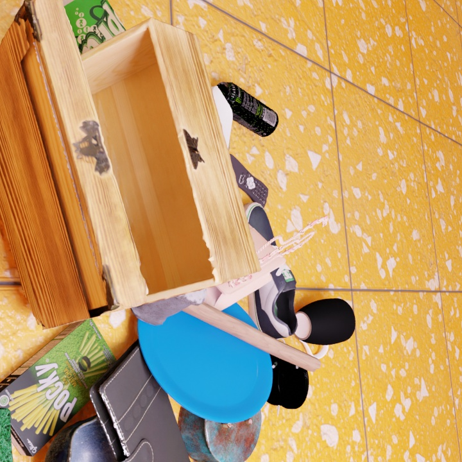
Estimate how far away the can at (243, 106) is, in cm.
102.5
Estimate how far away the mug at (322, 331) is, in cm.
108.3
